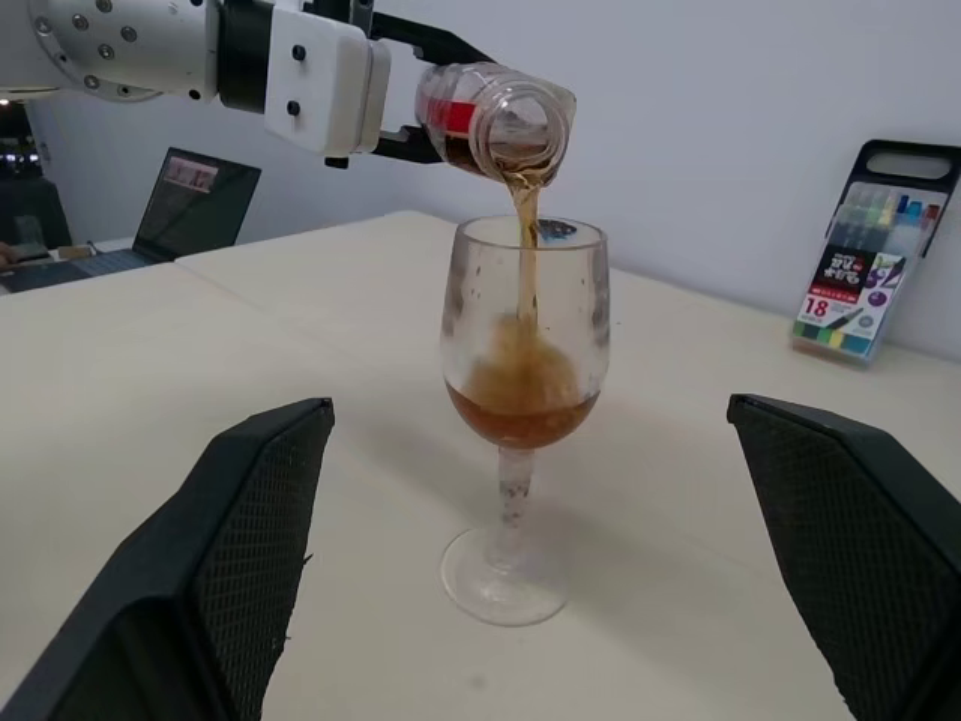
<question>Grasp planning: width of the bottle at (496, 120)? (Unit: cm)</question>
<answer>4.0</answer>
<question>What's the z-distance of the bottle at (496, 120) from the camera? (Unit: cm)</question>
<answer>22.2</answer>
